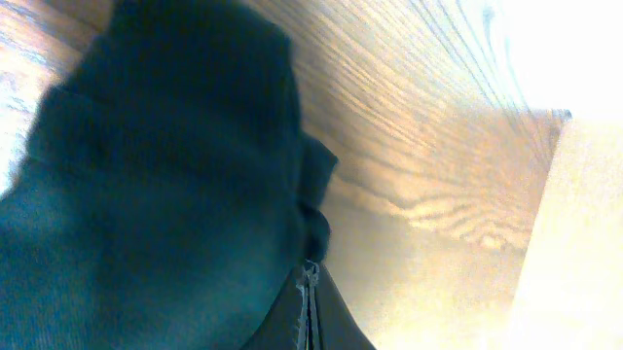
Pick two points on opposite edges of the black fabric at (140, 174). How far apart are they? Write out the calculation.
Physical span ≈ 18.5 cm
Opposite edges: (20, 174), (329, 174)
Span in the image = 329 − 20 = 309 px
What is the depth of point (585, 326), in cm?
58.7
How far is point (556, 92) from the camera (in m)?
0.613
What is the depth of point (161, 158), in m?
0.163
